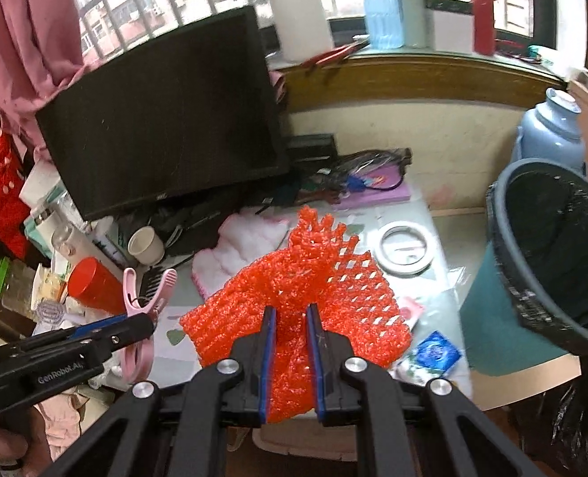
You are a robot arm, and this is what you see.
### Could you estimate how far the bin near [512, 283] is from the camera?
Roughly 19.5 centimeters.

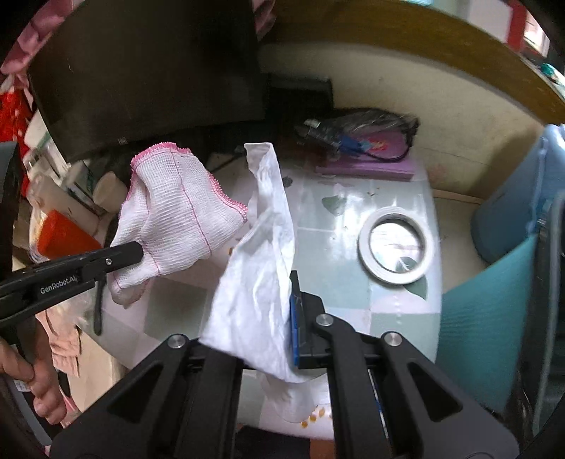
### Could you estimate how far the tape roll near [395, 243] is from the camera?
Roughly 25.3 centimeters.

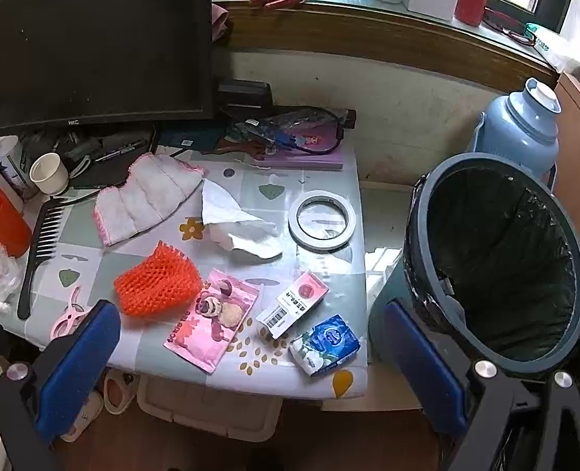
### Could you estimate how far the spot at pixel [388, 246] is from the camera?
Roughly 64.1 centimeters.

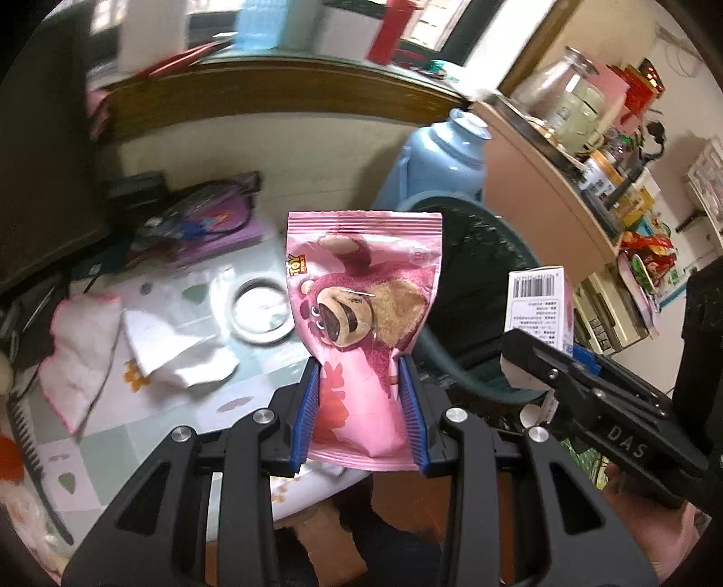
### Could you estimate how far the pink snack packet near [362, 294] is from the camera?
Roughly 13.0 centimeters.

